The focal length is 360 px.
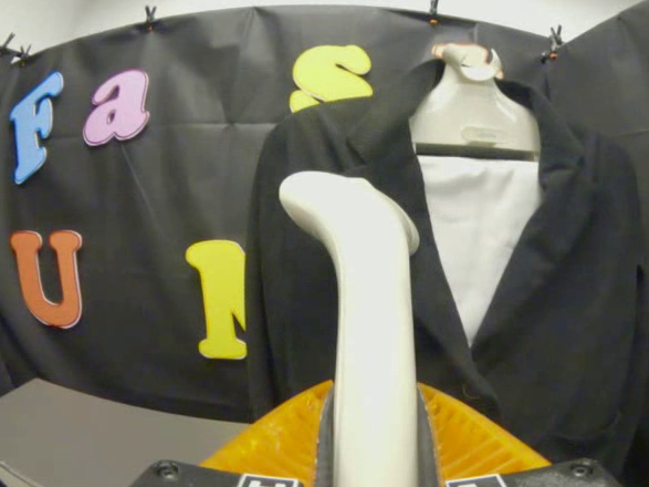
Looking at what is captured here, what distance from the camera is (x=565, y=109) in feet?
2.30

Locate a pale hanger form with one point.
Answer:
[471,111]

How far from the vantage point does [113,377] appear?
738 millimetres

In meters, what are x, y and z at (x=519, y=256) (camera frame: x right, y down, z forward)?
(0.160, 0.012, 0.264)

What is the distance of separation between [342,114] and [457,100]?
0.12 meters

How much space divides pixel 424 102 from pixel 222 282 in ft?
1.93

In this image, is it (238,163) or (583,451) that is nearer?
(583,451)

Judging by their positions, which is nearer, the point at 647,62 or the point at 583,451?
the point at 583,451

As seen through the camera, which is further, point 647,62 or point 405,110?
point 647,62

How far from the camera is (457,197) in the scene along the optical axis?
28.9 cm

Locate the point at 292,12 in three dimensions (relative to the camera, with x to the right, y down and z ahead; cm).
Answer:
(-11.3, -67.1, 72.3)

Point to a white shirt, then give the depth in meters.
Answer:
(477, 226), 0.286 meters

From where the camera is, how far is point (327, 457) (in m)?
0.09

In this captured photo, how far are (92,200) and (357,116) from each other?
28.51 inches

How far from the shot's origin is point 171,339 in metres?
0.74

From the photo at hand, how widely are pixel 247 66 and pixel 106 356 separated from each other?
86.9 centimetres

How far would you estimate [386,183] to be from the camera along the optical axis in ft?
0.89

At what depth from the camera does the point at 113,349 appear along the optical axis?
28.93 inches

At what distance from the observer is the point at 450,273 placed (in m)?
0.28

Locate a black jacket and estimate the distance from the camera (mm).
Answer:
(561, 304), 265 mm

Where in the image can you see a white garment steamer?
[366, 328]
